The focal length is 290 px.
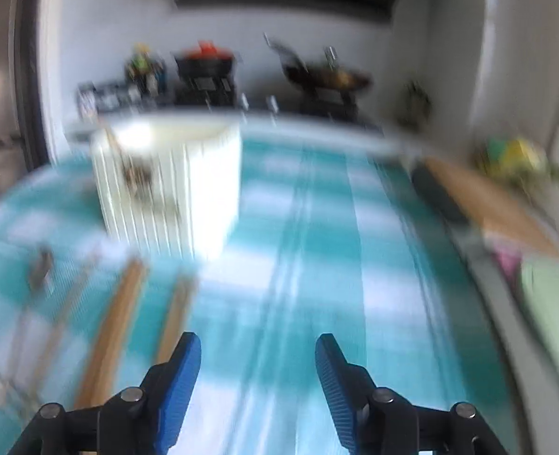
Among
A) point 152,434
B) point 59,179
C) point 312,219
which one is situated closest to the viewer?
point 152,434

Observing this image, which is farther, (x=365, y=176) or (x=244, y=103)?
(x=244, y=103)

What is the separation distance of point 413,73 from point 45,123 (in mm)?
1437

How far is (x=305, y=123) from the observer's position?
0.767m

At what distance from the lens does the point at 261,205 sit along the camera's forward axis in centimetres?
44.8

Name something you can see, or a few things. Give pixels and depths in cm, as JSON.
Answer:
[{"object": "wooden chopstick", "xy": [173, 318], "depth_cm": 24.7}]

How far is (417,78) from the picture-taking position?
1077 millimetres

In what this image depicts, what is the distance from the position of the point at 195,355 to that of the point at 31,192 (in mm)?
601

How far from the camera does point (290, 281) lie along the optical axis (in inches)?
12.26

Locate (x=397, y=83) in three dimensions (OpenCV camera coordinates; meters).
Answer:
(0.532, -0.655, 1.105)

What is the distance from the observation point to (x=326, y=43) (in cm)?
106.2

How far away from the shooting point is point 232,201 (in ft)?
1.200

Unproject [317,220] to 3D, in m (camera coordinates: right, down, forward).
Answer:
(0.057, -0.011, 0.431)

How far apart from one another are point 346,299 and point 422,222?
276 millimetres

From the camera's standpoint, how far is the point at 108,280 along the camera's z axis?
0.276 m

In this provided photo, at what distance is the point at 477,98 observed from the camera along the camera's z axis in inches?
26.15

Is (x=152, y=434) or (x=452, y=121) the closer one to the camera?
(x=152, y=434)

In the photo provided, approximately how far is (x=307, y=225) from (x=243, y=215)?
9.3cm
